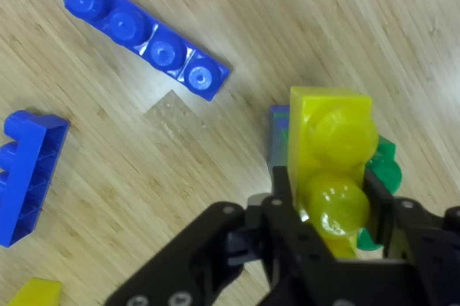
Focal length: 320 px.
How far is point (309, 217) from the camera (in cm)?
14.8
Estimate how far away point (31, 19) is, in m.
0.270
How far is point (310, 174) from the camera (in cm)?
15.3
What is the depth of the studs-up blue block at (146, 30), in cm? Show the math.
True span ≈ 3.0 cm
Opposite edges: (133, 52), (155, 18)
Span in pixels = √((155 - 133)² + (52 - 18)²) = 40 px
Depth = focal length · true span / span in pixels = 320 · 3.0 / 40 = 24.0 cm
